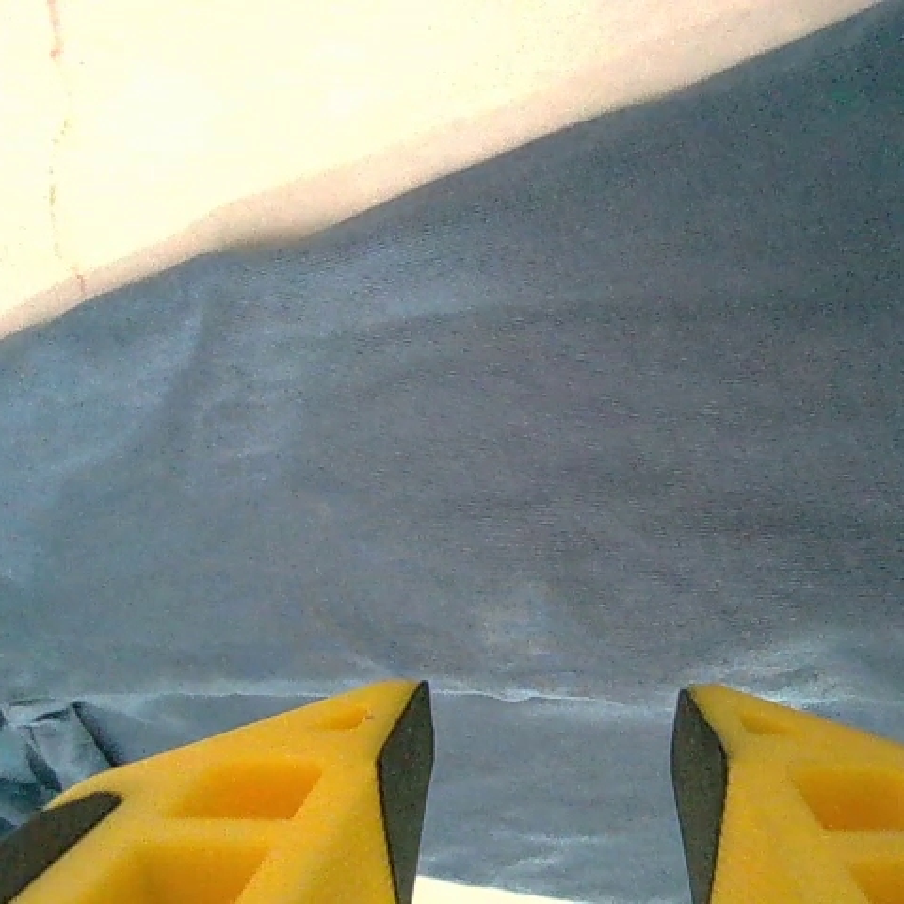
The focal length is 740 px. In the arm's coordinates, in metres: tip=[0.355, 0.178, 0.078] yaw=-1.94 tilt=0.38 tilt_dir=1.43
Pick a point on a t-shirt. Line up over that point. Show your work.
T-shirt: at (603, 415)
Where the gripper would land: (669, 471)
Gap right in the image ~ -0.013 m
Gap up in the image ~ 0.010 m
Image right, in the arm's axes = (cos(yaw), sin(yaw)) = (cos(-1.94), sin(-1.94)) = (-0.361, -0.933)
Image up, in the arm's axes = (-sin(yaw), cos(yaw)) = (0.933, -0.361)
Move = gap right * image right + gap up * image up = -0.013 * (-0.361, -0.933) + 0.010 * (0.933, -0.361) = (0.014, 0.009) m
Goal = tip + move = (0.355, 0.178) + (0.014, 0.009) = (0.369, 0.187) m
Length of the move = sqrt(0.014**2 + 0.009**2) = 0.017 m
Already lined up (within 0.02 m)? 0.017 < 0.02, so yes
